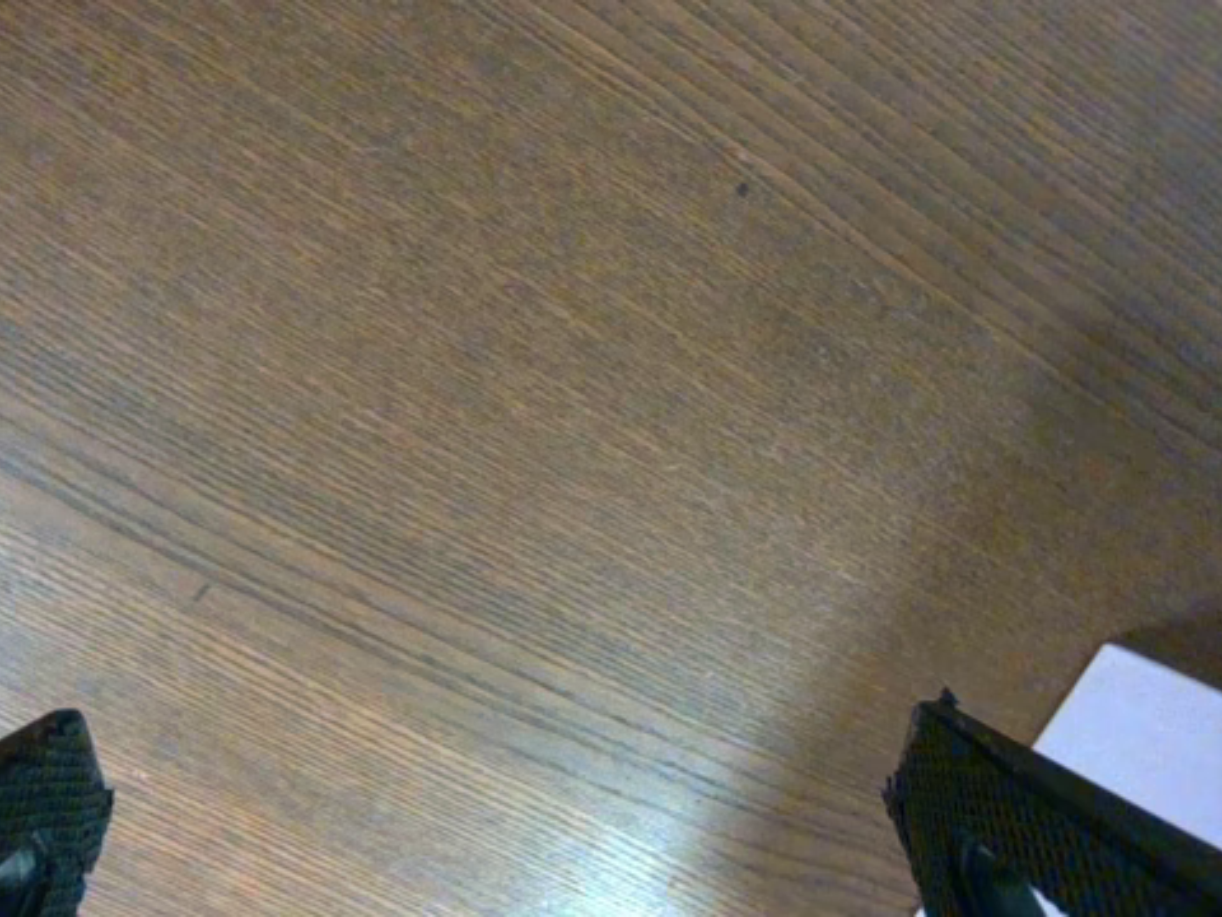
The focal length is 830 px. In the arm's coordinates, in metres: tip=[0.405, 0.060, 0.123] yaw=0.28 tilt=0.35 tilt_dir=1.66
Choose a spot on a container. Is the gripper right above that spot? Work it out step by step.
Container: pixel (1197, 750)
Spot straight below the gripper: (469, 530)
Gap right in the picture ≈ 0.183 m
Gap up in the picture ≈ -0.050 m
Picture right, in the arm's axes = (cos(yaw), sin(yaw)) = (cos(0.28), sin(0.28)) = (0.961, 0.276)
Picture up, in the arm's axes = (-sin(yaw), cos(yaw)) = (-0.276, 0.961)
Move = gap right × picture right + gap up × picture up = 0.183 × (0.961, 0.276) + (-0.050) × (-0.276, 0.961) = (0.190, 0.002) m
New position = tip + move = (0.405, 0.060) + (0.190, 0.002) = (0.595, 0.062) m
Distance to move = √(0.190² + 0.002²) = 0.190 m
Lined up (within 0.02 m)? 0.190 ≥ 0.02, so no
